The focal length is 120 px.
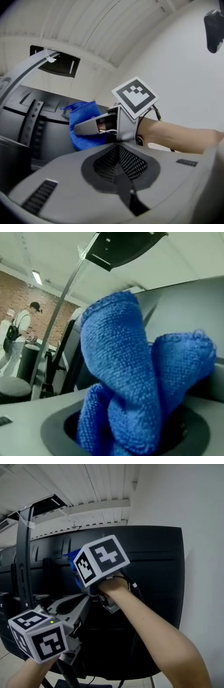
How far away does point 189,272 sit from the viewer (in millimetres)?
1347

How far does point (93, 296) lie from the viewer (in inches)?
142.80

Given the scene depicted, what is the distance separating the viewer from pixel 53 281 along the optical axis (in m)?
3.10

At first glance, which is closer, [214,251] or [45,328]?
[214,251]

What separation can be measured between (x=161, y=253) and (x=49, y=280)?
10.512 ft

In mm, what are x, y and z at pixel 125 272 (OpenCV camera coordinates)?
(215, -1275, 1931)

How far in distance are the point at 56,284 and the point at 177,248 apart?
3417 millimetres

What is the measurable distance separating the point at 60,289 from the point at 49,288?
379 mm

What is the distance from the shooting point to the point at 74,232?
4.148 ft

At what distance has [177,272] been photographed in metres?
1.47

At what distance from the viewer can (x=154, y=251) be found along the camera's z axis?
4.017 ft

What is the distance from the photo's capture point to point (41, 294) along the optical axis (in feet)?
12.12

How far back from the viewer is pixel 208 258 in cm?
96.2

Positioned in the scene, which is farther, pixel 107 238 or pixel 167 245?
pixel 167 245

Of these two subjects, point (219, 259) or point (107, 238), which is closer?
point (107, 238)

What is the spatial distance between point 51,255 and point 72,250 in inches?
24.07

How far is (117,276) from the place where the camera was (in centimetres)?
213.3

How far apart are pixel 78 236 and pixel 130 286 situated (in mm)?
1456

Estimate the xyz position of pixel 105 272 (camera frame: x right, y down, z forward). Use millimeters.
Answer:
(-166, -1378, 2150)

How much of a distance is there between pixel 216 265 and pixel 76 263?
236.3 centimetres

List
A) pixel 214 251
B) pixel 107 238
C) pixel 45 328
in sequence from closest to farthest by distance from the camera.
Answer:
pixel 107 238 → pixel 214 251 → pixel 45 328

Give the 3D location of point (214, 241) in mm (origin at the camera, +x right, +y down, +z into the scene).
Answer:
(1033, -1020, 707)

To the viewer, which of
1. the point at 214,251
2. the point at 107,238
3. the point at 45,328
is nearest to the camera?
the point at 107,238
